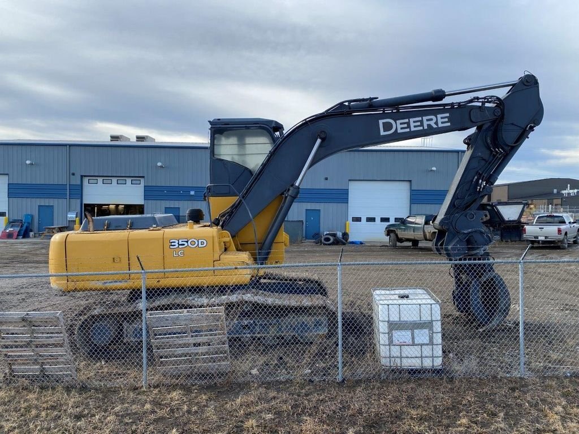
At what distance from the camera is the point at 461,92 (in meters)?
7.23

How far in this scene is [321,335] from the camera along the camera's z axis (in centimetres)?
693

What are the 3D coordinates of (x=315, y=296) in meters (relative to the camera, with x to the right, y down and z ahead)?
(0.41, 1.24, 7.12)

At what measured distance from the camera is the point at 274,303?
6719 millimetres

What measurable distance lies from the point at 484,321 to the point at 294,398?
3.88m

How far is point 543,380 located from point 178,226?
628 centimetres

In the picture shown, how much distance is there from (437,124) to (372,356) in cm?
380

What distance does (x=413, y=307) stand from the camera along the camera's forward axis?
5.96 m

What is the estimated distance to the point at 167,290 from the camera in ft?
22.9

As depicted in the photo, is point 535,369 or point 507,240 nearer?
point 535,369

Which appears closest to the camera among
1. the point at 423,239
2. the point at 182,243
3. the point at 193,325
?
the point at 193,325

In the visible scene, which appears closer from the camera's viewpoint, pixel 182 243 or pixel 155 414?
pixel 155 414

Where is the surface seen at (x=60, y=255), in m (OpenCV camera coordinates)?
(-3.45, 0.58, 6.83)

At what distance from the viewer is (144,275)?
573 cm

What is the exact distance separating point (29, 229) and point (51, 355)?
2755 cm

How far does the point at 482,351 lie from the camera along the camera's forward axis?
22.4 ft

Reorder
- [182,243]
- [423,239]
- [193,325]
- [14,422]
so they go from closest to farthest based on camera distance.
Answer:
[14,422] < [193,325] < [182,243] < [423,239]

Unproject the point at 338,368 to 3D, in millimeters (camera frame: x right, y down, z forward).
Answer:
(630, 1934, 5789)

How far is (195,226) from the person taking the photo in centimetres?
758

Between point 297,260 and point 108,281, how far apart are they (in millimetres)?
11058

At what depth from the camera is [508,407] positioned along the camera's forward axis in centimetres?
506

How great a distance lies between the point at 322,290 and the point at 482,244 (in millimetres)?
2711

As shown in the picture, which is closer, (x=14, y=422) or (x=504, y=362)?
(x=14, y=422)
